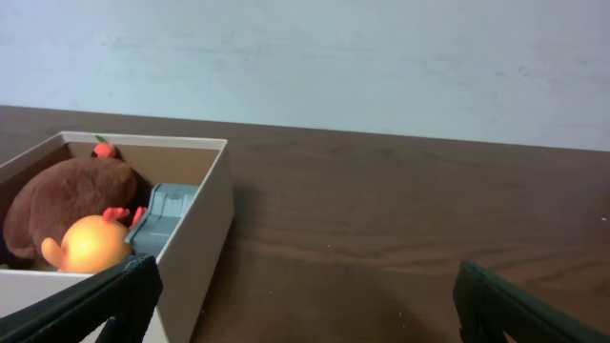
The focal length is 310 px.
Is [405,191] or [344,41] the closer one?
[405,191]

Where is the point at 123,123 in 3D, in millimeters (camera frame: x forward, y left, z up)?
(606, 352, 92)

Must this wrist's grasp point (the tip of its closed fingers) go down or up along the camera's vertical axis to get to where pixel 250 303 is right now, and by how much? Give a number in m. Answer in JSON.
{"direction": "down", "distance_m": 0.086}

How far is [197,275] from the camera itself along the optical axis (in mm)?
256

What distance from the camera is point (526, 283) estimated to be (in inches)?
12.09

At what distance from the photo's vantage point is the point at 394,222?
0.382 metres

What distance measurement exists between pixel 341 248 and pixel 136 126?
0.474 meters

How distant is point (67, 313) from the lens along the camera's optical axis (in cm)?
6.2

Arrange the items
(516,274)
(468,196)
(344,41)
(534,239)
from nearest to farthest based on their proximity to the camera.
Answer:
(516,274)
(534,239)
(468,196)
(344,41)

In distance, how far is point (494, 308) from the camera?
75 mm

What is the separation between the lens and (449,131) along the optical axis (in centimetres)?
58.6

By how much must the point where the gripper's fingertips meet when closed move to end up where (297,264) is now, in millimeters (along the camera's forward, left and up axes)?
(225, 4, -62)

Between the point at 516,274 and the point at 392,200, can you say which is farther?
the point at 392,200

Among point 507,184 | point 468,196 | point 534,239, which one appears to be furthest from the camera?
point 507,184

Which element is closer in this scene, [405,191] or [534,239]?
[534,239]

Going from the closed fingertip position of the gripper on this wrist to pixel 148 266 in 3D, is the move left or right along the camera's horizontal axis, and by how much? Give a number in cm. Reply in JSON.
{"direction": "left", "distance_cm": 4.6}

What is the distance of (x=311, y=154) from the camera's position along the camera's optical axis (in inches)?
20.60

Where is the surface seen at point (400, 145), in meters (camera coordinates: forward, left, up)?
(0.568, -0.181, 0.046)

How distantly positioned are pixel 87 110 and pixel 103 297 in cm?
71.7

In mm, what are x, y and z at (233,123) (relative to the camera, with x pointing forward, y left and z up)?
(625, 140, 94)

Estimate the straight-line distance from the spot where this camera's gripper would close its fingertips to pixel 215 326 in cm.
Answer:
20.3

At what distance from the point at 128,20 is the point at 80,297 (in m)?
0.609

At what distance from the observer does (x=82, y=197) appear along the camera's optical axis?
0.879ft

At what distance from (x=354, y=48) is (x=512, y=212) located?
34.6 centimetres

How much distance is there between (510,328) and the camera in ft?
0.227

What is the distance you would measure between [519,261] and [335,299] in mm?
211

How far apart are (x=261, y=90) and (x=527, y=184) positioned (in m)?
0.468
